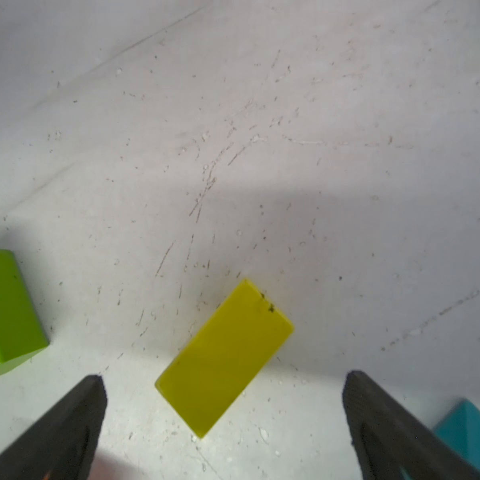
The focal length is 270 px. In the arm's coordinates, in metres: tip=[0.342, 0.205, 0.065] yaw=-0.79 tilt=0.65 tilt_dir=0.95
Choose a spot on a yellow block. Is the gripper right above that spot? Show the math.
Yellow block: pixel (224, 357)
Spot straight below the gripper: (229, 369)
Error right in the image ≈ -0.002 m
Error up in the image ≈ 0.004 m
Image right, in the arm's axes = (cos(yaw), sin(yaw)) = (cos(-0.79), sin(-0.79)) = (0.704, -0.710)
Image up, in the arm's axes = (-sin(yaw), cos(yaw)) = (0.710, 0.704)
Move = error right × image right + error up × image up = -0.002 × (0.704, -0.710) + 0.004 × (0.710, 0.704) = (0.001, 0.004) m
New position = tip + move = (0.342, 0.205) + (0.001, 0.004) = (0.343, 0.209) m
Length of the move = √(0.001² + 0.004²) = 0.004 m
Lined up (within 0.02 m)? 0.004 < 0.02, so yes
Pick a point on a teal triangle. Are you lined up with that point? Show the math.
Teal triangle: pixel (477, 440)
Spot straight below the gripper: (229, 369)
Error right in the image ≈ 0.106 m
Error up in the image ≈ -0.028 m
Image right, in the arm's axes = (cos(yaw), sin(yaw)) = (cos(-0.79), sin(-0.79)) = (0.704, -0.710)
Image up, in the arm's axes = (-sin(yaw), cos(yaw)) = (0.710, 0.704)
Move = error right × image right + error up × image up = 0.106 × (0.704, -0.710) + (-0.028) × (0.710, 0.704) = (0.055, -0.095) m
New position = tip + move = (0.342, 0.205) + (0.055, -0.095) = (0.397, 0.110) m
Length of the move = √(0.055² + (-0.095)²) = 0.110 m
Lined up (within 0.02 m)? 0.110 ≥ 0.02, so no
